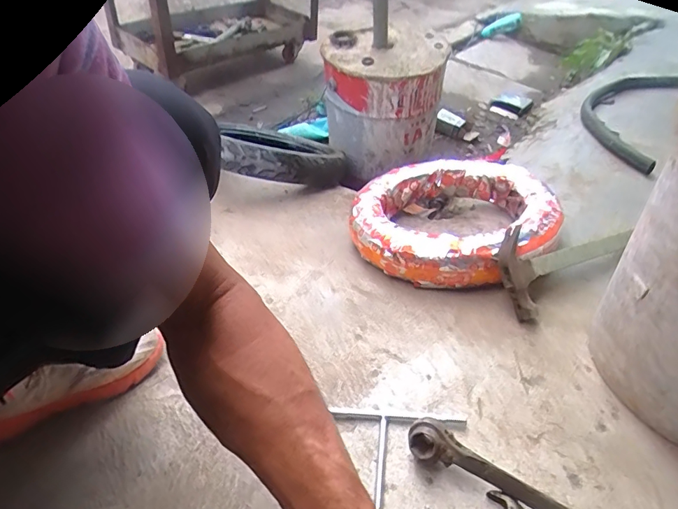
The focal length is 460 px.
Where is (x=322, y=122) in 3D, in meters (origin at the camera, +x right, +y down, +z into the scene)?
(-0.050, -0.405, 1.416)

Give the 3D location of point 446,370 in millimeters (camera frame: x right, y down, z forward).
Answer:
(138, 149, 591)

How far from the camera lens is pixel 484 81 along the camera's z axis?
198.4 cm

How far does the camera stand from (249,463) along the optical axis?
1.062 feet

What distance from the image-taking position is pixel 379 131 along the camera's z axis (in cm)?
108.9

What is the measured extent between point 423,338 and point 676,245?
312mm

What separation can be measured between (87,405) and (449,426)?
44.8cm

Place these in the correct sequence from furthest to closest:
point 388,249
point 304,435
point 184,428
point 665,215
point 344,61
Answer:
point 344,61, point 388,249, point 184,428, point 665,215, point 304,435

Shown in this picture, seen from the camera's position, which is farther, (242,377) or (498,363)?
(498,363)

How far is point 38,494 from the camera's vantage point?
504 mm

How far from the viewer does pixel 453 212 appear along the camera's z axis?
1.02m

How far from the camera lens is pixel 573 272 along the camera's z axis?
0.71 m

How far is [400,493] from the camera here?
0.48 metres

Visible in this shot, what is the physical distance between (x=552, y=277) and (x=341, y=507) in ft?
1.72

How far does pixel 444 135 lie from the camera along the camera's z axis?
1.58 m

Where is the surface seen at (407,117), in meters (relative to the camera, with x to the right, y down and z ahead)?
(0.160, -0.319, 1.074)

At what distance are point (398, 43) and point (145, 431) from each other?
986 mm

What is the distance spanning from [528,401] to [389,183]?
475mm

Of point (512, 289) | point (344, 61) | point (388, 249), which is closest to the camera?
point (512, 289)

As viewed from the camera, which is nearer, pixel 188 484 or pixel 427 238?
pixel 188 484

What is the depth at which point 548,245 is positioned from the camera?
69.8 centimetres

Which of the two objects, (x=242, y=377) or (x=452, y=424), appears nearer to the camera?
(x=242, y=377)

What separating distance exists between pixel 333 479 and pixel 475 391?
0.32m
